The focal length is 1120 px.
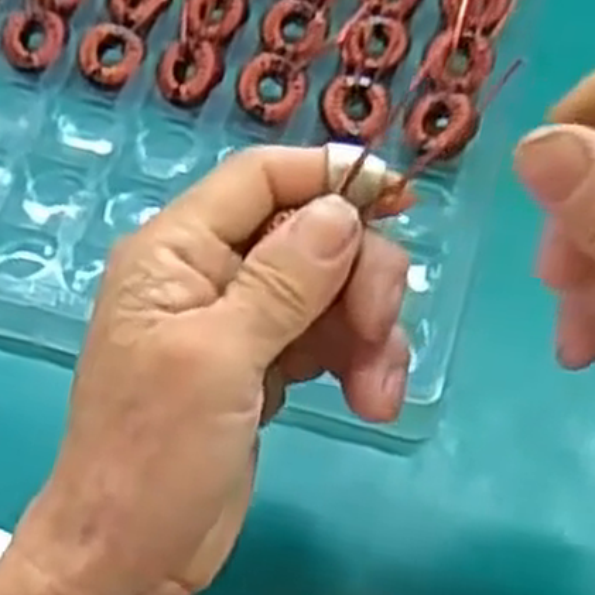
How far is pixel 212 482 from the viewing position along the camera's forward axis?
0.272 meters

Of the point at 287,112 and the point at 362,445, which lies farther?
the point at 287,112

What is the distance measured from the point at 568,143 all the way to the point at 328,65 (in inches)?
8.30

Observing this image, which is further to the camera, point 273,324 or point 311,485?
point 311,485

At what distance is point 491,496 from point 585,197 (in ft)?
0.516

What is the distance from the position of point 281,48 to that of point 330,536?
0.195 meters

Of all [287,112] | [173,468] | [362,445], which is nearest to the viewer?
[173,468]

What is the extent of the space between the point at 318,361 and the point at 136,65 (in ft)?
0.615

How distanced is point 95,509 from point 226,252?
0.244ft

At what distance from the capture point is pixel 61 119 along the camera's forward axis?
44.8 cm

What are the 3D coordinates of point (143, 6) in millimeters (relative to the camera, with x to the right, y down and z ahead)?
(-65, -122, 472)

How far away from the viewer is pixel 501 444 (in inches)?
15.49

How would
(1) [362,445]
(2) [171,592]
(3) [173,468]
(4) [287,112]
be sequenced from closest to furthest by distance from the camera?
(3) [173,468]
(2) [171,592]
(1) [362,445]
(4) [287,112]

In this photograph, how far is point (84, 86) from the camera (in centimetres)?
45.5

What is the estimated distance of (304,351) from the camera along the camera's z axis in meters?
0.327

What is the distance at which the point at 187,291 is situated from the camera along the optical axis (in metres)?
0.282

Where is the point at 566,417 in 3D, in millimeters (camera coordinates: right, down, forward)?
(91, 41, 395)

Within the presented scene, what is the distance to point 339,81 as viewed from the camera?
45.0 centimetres

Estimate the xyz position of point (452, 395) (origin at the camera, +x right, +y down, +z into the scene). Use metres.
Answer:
(0.054, 0.034, 0.399)

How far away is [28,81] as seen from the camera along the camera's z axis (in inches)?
18.01

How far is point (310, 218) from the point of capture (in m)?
0.290

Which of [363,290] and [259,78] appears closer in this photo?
[363,290]

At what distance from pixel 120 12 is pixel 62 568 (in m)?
0.272
